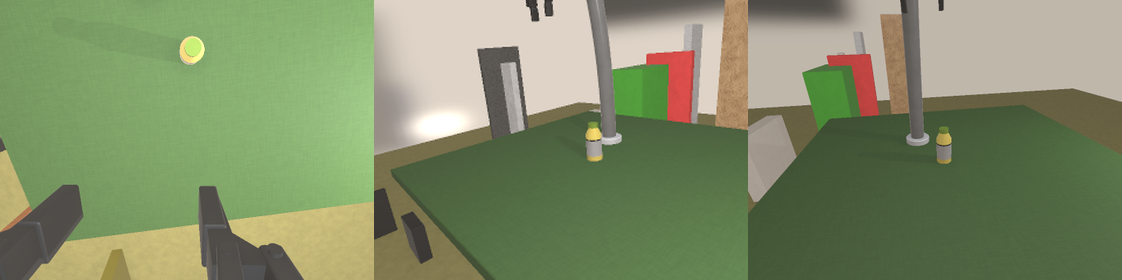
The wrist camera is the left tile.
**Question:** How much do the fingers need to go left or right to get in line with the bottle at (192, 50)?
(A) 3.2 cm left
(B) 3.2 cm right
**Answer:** (B) 3.2 cm right

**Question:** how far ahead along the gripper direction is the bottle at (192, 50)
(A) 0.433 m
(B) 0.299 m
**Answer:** (B) 0.299 m

